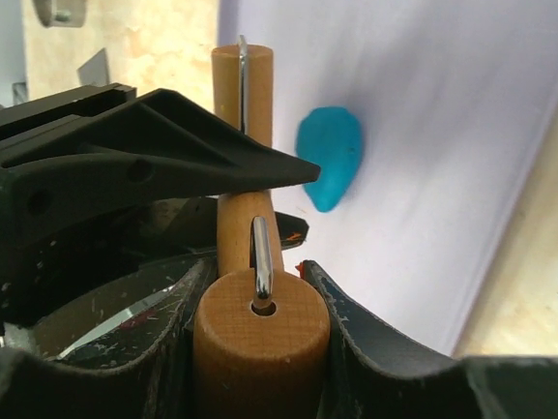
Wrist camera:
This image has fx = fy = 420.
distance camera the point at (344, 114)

10 inches

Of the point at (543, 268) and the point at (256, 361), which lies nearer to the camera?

The point at (256, 361)

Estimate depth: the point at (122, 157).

5 inches

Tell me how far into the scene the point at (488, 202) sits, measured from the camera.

8 inches

